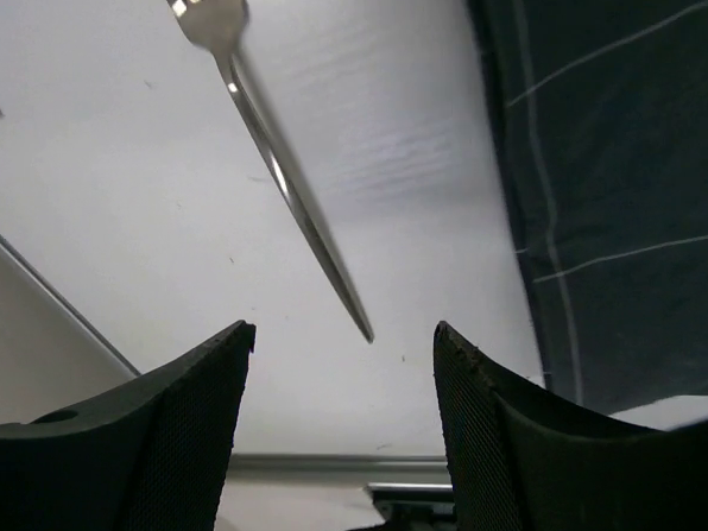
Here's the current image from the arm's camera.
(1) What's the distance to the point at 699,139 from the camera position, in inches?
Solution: 6.3 inches
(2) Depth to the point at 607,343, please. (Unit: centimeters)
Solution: 22.9 centimeters
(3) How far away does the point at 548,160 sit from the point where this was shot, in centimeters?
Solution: 17.2 centimeters
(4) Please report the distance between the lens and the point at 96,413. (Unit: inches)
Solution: 3.0 inches
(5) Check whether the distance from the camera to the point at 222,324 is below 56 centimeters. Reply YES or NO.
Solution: YES
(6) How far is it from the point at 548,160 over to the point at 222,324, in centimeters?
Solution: 20.8 centimeters
